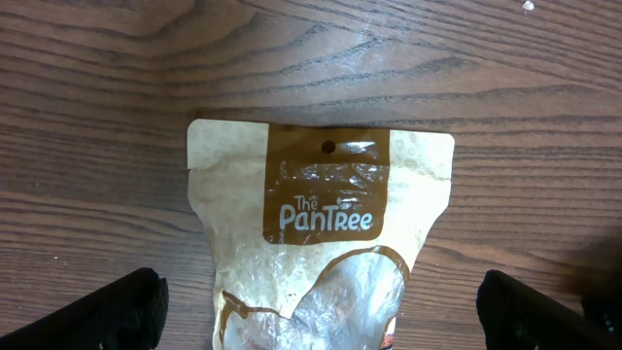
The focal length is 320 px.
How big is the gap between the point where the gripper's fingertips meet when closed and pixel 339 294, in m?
0.108

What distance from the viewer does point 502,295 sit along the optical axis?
0.083 meters

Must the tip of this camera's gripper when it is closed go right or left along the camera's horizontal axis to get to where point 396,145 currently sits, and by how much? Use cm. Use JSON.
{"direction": "right", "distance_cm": 4.9}

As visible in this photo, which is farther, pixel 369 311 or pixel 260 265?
pixel 369 311

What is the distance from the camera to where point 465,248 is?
9.13 inches

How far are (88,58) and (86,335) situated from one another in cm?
15.3

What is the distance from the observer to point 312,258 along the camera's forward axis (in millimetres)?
180

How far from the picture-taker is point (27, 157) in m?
0.177

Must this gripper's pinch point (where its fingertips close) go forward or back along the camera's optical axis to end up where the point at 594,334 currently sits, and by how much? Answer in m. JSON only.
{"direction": "back", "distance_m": 0.035}

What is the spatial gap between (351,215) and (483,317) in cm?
9.2

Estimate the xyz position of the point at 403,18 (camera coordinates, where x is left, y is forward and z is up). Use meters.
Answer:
(-0.051, 0.173, 0.087)

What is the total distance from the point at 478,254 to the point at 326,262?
0.128 meters

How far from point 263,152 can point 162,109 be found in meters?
0.062

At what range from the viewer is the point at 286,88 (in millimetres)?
180

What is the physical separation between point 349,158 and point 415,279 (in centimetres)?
12.1

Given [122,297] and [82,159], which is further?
[82,159]

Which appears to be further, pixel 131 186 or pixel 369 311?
pixel 369 311

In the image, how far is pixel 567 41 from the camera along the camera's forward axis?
18.7cm

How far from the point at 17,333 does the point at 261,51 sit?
0.151 meters

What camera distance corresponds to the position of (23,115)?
0.169m

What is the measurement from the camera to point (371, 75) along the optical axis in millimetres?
182

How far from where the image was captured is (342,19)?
170mm

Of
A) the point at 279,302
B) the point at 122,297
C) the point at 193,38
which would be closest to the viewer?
the point at 122,297

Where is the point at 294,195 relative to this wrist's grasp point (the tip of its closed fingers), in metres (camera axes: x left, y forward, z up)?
(0.008, 0.076, 0.023)

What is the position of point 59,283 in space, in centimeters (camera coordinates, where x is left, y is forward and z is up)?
(16.6, 20.6, -7.1)

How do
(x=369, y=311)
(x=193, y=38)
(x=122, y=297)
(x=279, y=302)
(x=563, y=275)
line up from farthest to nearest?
(x=563, y=275) > (x=369, y=311) > (x=279, y=302) > (x=193, y=38) > (x=122, y=297)

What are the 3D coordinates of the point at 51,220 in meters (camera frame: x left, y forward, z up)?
(0.158, 0.190, -0.027)
